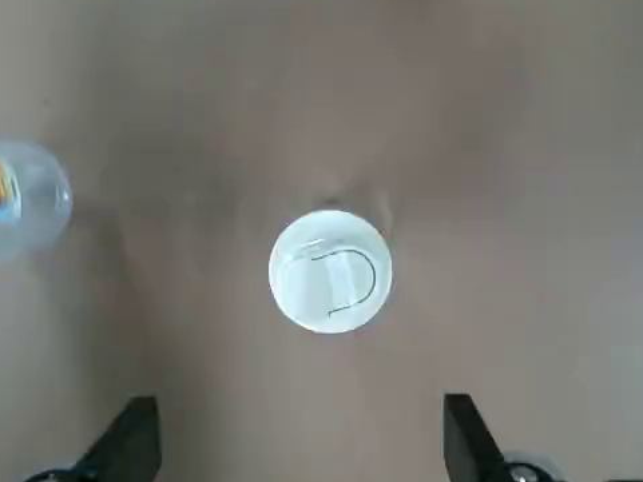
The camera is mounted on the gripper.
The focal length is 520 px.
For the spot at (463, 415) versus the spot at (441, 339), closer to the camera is the spot at (463, 415).
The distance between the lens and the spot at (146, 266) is 18.7 inches.
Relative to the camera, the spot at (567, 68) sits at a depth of 17.5 inches.
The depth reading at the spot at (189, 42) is 17.9 inches.
